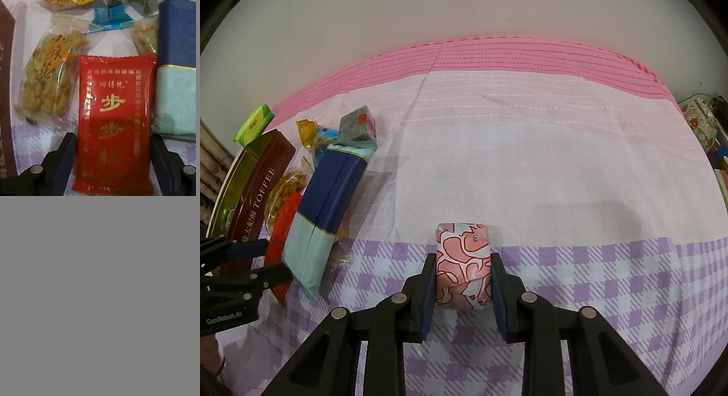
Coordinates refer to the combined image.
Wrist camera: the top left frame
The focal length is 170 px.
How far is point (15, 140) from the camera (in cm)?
12.3
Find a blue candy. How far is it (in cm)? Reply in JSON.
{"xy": [110, 13], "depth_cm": 14.5}
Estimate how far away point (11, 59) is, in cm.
14.2
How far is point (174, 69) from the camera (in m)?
0.105
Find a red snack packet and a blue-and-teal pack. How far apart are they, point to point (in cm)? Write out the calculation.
Red snack packet: pixel (114, 126), depth ~ 11.4 cm
Blue-and-teal pack: pixel (190, 71), depth ~ 10.2 cm
Offset across the image ~ 6.2 cm
Depth offset = 11.4 - 10.2 = 1.2 cm
Distance = sqrt(offset across the image**2 + depth offset**2) = sqrt(6.2**2 + 1.2**2) = 6.3 cm
